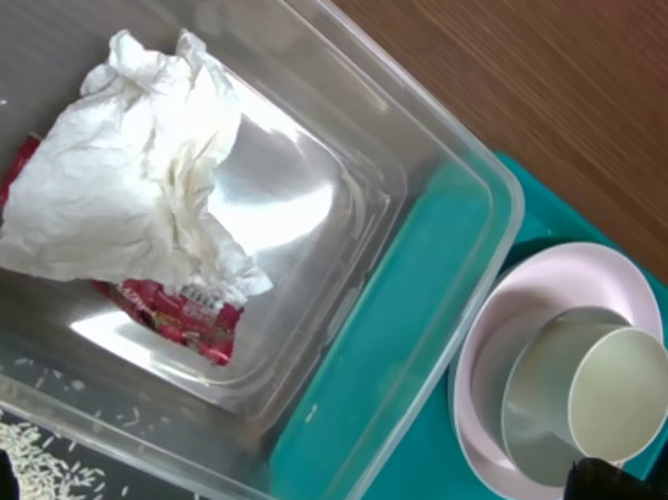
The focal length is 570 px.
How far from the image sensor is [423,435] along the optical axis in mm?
386

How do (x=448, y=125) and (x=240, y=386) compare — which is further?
(x=240, y=386)

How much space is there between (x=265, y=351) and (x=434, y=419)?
0.134m

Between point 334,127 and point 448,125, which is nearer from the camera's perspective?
point 448,125

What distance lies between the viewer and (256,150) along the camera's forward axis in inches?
12.46

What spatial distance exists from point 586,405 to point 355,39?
231mm

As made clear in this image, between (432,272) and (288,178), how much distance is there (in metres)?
0.096

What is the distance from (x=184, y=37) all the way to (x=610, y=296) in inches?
13.14

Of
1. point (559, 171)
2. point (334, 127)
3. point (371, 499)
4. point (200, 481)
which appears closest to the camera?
point (200, 481)

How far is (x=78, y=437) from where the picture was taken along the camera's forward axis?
0.197 metres

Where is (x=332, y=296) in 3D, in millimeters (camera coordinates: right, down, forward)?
(-2, 28, 344)

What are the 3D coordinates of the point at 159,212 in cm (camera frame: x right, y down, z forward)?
(-8.1, -1.7, 26.2)

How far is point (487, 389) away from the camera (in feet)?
1.194

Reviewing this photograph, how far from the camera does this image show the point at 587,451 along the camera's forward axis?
321 mm

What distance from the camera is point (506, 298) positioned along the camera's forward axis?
0.391 meters

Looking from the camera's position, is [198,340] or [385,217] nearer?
[198,340]

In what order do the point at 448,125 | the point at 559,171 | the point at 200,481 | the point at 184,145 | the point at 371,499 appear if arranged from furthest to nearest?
the point at 559,171 → the point at 371,499 → the point at 184,145 → the point at 448,125 → the point at 200,481

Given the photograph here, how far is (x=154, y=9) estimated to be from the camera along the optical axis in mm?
288

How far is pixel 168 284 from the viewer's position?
265mm

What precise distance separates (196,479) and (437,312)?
0.436ft

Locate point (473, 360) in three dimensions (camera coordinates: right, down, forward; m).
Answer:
(0.091, 0.073, 0.381)

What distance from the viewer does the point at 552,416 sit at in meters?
0.319

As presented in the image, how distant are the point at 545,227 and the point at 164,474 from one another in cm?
30.0
